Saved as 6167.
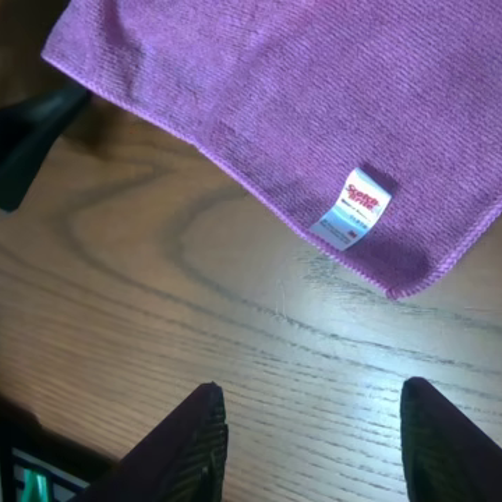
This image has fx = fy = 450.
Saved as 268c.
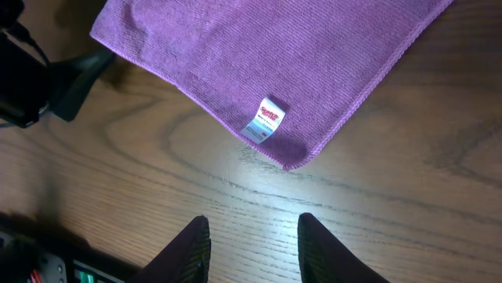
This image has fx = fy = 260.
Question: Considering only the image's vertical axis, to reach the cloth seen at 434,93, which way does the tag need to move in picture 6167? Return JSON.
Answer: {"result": "up"}

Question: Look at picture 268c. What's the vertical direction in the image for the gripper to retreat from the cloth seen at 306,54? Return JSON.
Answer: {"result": "down"}

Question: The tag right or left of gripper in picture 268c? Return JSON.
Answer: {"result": "right"}

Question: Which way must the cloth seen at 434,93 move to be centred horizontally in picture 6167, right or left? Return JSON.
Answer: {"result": "left"}

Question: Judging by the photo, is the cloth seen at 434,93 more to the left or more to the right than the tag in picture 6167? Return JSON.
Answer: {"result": "right"}

